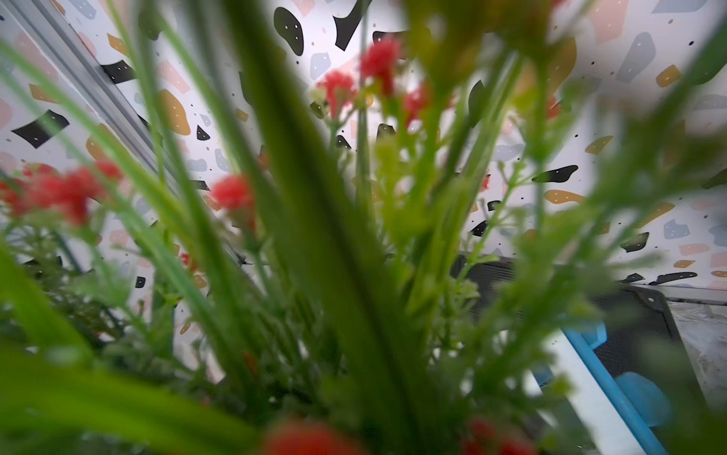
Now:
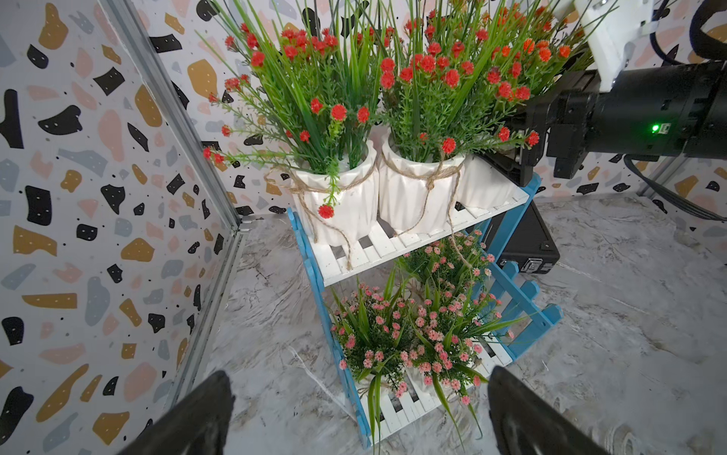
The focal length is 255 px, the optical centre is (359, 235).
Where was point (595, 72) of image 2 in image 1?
moved
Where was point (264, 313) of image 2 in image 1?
hidden
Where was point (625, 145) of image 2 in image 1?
moved
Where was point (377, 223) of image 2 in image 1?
out of view
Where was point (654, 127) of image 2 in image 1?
moved
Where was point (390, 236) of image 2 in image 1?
out of view
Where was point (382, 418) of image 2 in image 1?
out of view
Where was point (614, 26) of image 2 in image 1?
moved
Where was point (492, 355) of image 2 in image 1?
out of view
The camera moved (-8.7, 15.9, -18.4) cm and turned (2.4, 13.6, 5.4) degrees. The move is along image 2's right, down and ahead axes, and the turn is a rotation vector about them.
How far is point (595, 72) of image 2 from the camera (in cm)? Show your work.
Match in image 1: it moved, so can't triangulate
Depth by eye ≈ 20.4 cm
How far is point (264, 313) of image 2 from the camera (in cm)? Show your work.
Match in image 1: hidden, so can't triangulate
Depth by eye ≈ 52.6 cm
